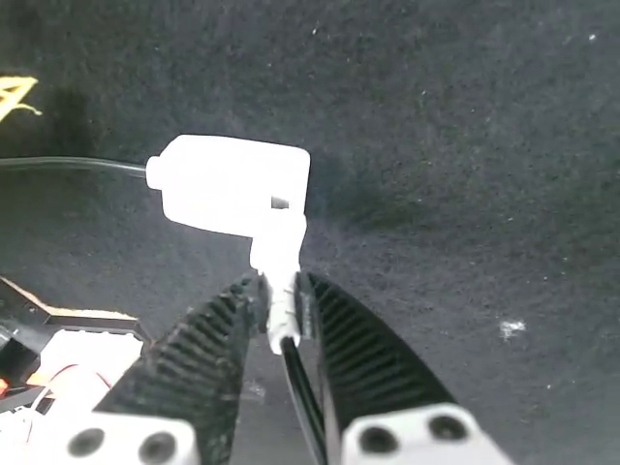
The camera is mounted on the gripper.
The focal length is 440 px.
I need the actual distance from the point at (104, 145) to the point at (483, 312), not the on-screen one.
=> 16.5 centimeters
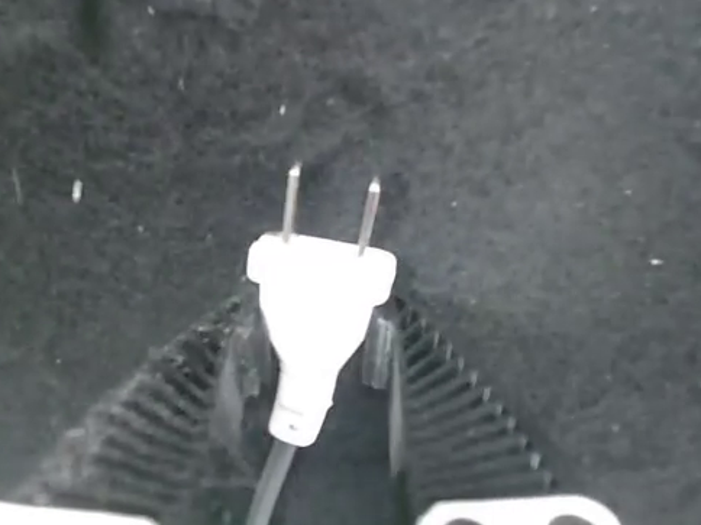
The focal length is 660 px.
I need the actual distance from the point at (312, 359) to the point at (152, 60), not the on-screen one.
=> 5.6 centimeters
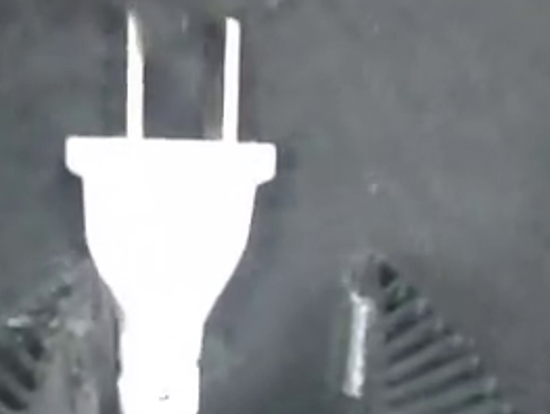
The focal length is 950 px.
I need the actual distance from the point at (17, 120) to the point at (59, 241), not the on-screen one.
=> 1.8 centimeters
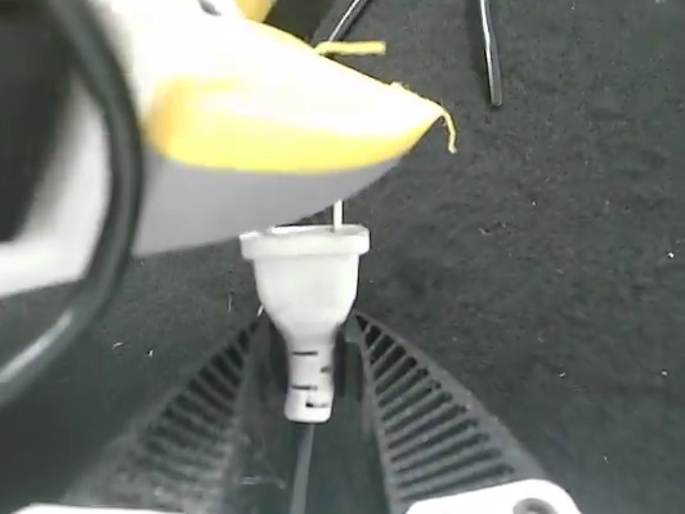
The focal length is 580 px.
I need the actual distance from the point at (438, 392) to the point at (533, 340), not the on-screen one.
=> 10.5 centimeters
